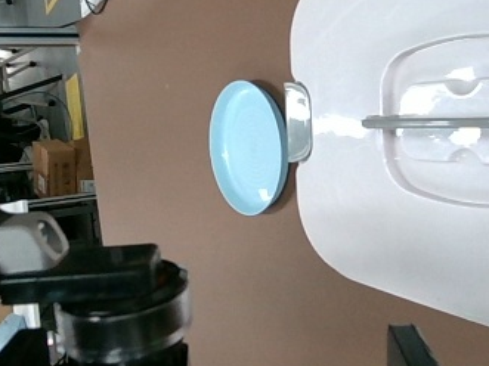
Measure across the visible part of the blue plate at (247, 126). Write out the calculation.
Actual span ~ 17.9 cm
Edges: (248, 83), (248, 214)
Apparent span = 214 - 83 = 131 px
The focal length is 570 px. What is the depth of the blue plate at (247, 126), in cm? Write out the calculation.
Depth = focal length * actual span / apparent span = 570 * 17.9 / 131 = 77.9 cm
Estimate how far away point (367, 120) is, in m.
0.389
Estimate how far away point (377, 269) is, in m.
0.395
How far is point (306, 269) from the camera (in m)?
0.701
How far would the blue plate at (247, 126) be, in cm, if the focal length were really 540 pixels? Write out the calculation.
Depth = focal length * actual span / apparent span = 540 * 17.9 / 131 = 73.8 cm
